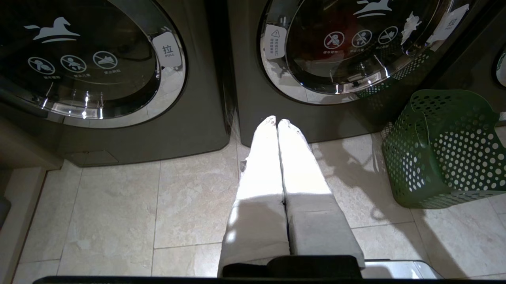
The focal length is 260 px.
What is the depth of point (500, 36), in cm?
71.7
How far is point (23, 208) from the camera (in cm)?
100.8
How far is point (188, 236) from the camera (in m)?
0.975
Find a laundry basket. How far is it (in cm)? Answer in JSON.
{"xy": [445, 152], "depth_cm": 103.1}
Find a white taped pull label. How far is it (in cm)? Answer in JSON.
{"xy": [164, 42], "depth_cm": 62.2}
